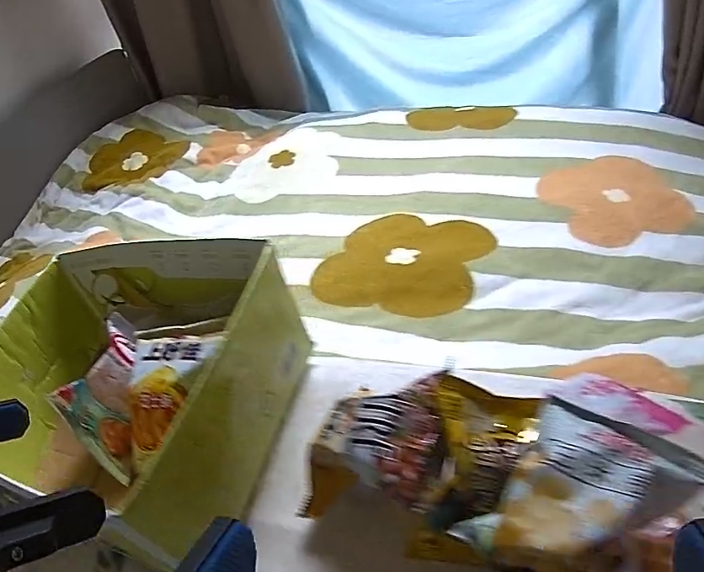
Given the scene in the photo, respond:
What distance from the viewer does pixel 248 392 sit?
0.370 meters

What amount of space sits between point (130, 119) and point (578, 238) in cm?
133.7

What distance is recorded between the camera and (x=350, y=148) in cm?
118.1

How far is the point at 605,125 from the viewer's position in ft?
3.345

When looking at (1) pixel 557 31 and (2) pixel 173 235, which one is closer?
(2) pixel 173 235

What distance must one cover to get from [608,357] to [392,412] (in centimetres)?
37.7

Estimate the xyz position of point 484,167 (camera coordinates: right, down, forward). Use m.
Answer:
(0.256, -0.243, 1.001)

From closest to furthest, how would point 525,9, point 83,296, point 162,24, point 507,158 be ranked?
point 83,296 → point 507,158 → point 525,9 → point 162,24

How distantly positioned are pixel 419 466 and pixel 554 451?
81mm

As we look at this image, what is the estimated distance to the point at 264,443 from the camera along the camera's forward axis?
0.397m

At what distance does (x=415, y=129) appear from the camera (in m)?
1.179

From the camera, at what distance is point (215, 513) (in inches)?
13.05

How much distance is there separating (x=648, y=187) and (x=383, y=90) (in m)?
0.959

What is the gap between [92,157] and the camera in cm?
134.2

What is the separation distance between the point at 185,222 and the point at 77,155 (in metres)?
0.552

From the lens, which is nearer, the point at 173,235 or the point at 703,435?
the point at 703,435

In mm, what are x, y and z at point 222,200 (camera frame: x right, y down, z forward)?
(-302, -203, 1169)

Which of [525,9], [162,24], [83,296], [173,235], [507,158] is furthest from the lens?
[162,24]

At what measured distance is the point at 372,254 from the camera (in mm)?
873

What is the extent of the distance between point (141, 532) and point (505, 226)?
2.464 feet

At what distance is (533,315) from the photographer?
0.704 meters

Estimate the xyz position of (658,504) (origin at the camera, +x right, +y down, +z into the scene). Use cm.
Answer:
(16.2, 11.4, 22.3)

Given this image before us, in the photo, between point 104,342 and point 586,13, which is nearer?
point 104,342
